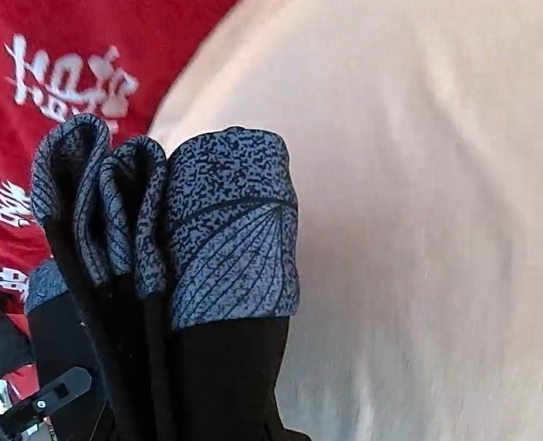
how far between point x=349, y=359 and point x=283, y=225
(Unit: centimeters) Round it. Spell it out.
=> twelve centimetres
Report the depth value at point x=278, y=214. (Unit: centimeters) Round it. Spell it out.
=> ten centimetres
Depth reading at point x=330, y=403? (Unit: centimeters) Round it. Spell it out.
=> twenty centimetres
Could you figure out which of point x=283, y=225 and point x=349, y=359 is farther away?
=> point x=349, y=359
Of point x=118, y=163 and point x=350, y=408, which lies nearer to the camera?
=> point x=118, y=163
How far off is point x=109, y=164 from whoever took this picture? (Unit: centimeters) Round it. Spell it out.
=> nine centimetres
